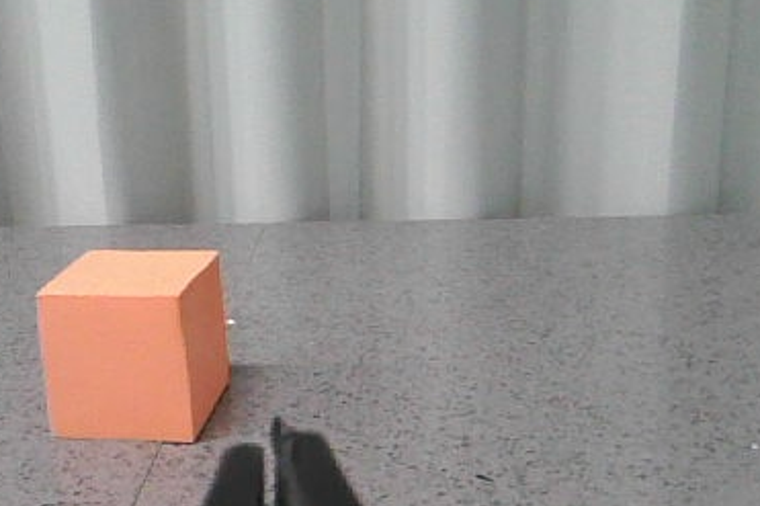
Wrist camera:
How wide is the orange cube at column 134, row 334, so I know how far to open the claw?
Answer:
8.1 centimeters
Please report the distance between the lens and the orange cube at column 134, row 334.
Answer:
About 39.4 centimeters from the camera.
